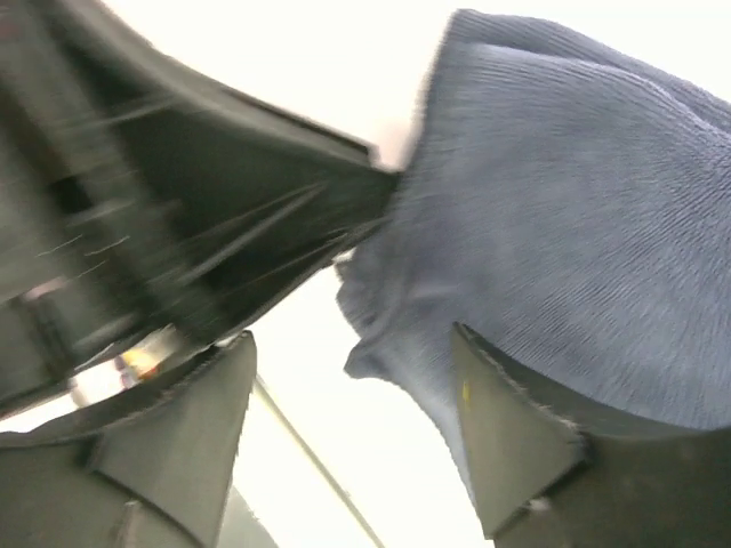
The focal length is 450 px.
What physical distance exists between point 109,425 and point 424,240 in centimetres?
13.6

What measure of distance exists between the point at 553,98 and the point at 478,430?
10.5cm

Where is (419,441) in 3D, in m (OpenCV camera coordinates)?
(0.026, 0.083, 0.228)

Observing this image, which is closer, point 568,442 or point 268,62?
point 568,442

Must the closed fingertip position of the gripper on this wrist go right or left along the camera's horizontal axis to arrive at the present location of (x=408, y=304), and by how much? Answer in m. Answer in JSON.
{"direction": "right", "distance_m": 0.023}

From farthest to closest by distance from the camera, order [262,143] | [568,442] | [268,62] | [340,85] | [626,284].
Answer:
[268,62] > [340,85] > [626,284] > [262,143] > [568,442]

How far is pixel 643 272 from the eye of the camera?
142mm

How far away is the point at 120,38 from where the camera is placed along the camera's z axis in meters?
0.092

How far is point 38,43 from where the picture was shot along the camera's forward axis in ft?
0.281

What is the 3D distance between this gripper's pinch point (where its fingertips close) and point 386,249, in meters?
0.058

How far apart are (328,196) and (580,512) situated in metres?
0.102

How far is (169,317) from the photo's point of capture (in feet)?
0.387

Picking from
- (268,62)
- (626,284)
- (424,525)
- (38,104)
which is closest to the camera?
(38,104)

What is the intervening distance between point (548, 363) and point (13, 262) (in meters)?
0.168

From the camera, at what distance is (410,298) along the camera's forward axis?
19.9 centimetres

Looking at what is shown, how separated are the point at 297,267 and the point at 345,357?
4.42 inches

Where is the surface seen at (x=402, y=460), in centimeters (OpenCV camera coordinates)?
(1.9, 9.8, 24.1)

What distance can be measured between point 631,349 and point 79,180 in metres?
0.167

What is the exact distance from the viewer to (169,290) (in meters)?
0.115

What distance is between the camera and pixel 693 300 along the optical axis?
0.136 metres

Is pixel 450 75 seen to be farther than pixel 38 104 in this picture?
Yes

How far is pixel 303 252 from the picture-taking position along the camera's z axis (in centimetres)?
14.0

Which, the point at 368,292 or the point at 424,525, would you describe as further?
the point at 424,525

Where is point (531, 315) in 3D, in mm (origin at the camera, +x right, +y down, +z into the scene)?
(62, 15, 170)

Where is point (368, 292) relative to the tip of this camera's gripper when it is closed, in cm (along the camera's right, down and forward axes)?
(0.5, -1.2, 6.1)

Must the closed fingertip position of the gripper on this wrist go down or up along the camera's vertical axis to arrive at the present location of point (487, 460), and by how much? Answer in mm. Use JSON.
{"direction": "down", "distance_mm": 23}

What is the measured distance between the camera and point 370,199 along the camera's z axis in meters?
0.146
